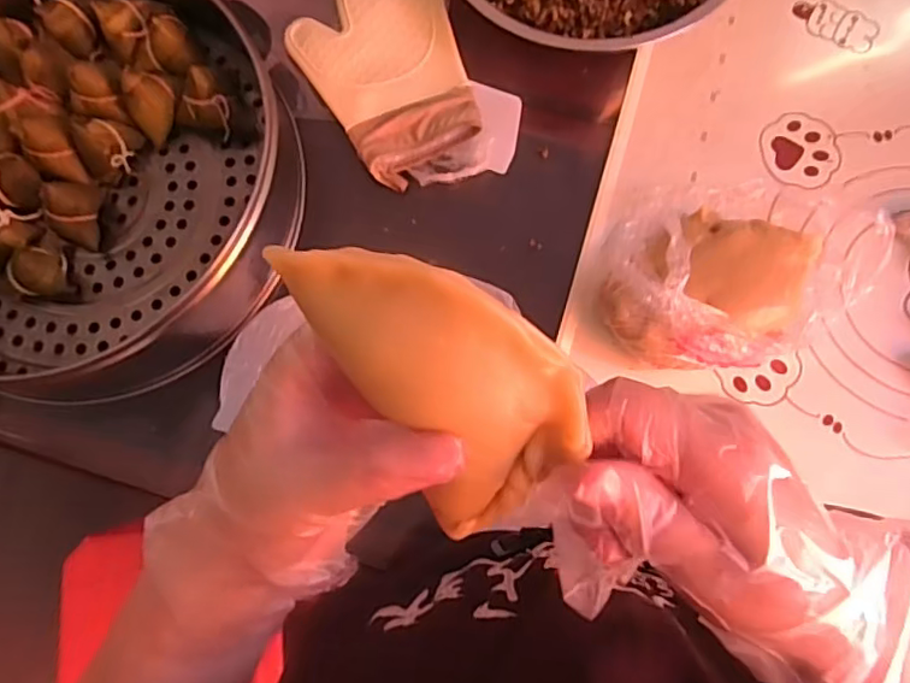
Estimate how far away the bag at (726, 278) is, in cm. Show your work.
Edges: (601, 262), (826, 262)
True size: about 21.8 cm
Size in the image = 826 - 601 = 225 px
Focal length: about 680 px
Distance = focal length * true size / size in the image = 680 * 21.8 / 225 = 65.9 cm
